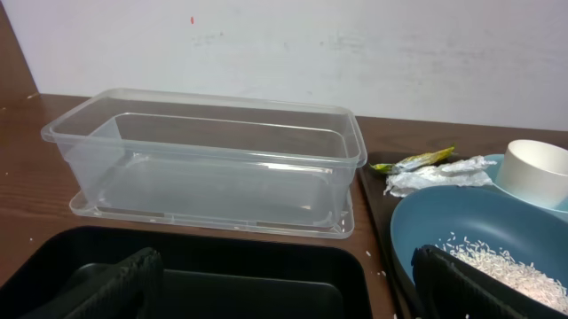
Gripper yanks the white cup sideways, camera view: which way does it go, left or right?
=> left
Should a rope on the white cup be pulled rightwards to centre it in the frame?
=> no
